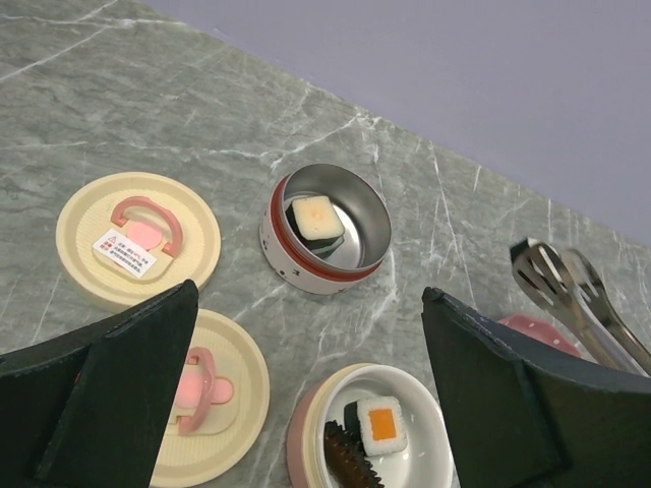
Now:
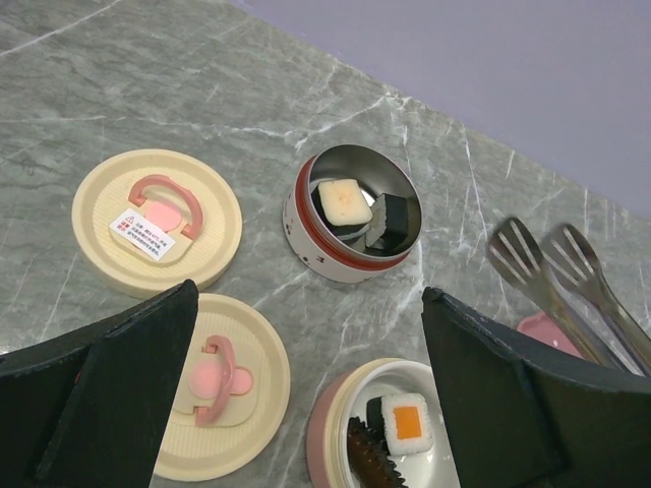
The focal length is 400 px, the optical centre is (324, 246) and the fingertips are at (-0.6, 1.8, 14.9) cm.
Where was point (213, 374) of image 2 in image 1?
[194, 384]
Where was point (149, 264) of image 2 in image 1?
[131, 282]
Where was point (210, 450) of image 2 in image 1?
[192, 458]
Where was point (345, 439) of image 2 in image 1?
[322, 442]
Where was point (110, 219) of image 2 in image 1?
[93, 239]
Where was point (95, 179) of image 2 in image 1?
[78, 201]
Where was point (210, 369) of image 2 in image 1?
[191, 380]
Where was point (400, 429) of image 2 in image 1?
[375, 431]
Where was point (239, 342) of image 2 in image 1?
[219, 353]
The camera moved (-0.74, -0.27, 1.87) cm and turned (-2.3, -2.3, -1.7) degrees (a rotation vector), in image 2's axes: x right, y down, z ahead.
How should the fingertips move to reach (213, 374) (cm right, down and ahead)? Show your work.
In image 1: (194, 384)
Lens distortion: small
Without the rotation = (194, 384) rotated by (2.3, 2.3, 1.7) degrees = (209, 361)
Disparity in y = 361 - 374 = -13 px
Pixels from centre = 361 - 246 = 115 px
Depth = (focal length * move down - pixels from centre * move ahead) / disparity = (400 * (-0.27) - 115 * 1.87) / (-13) = (-108 - 215.05) / (-13) = -323.05 / (-13) = 24.9 cm
Right of the camera = (x - centre x) * depth / focal length = (213 - 324) * 24.9 / 400 = -6.9 cm
Down from the camera = (y - centre y) * depth / focal length = (374 - 246) * 24.9 / 400 = 8.0 cm
From the fingertips = (right, down, depth) - fingertips = (-6.9, 8.0, 24.9) - (-0.6, 1.8, 14.9) = (-6.3, 6.2, 10.0) cm
Would closing now pinch that exact spot? no
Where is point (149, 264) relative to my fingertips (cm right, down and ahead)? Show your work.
In image 1: (131, 282)
Lens distortion: small
Without the rotation = (131, 282) rotated by (2.3, 2.3, 1.7) degrees = (150, 260)
Disparity in y = 260 - 264 = -4 px, too small to triangulate
Depth ≈ 27.4 cm
Right of the camera = (x - centre x) * depth / focal length = (149 - 324) * 27.4 / 400 = -12.0 cm
Down from the camera = (y - centre y) * depth / focal length = (264 - 246) * 27.4 / 400 = 1.2 cm
From the fingertips = (right, down, depth) - fingertips = (-12.0, 1.2, 27.4) - (-0.6, 1.8, 14.9) = (-11.4, -0.6, 12.5) cm
Would closing now pinch that exact spot? no
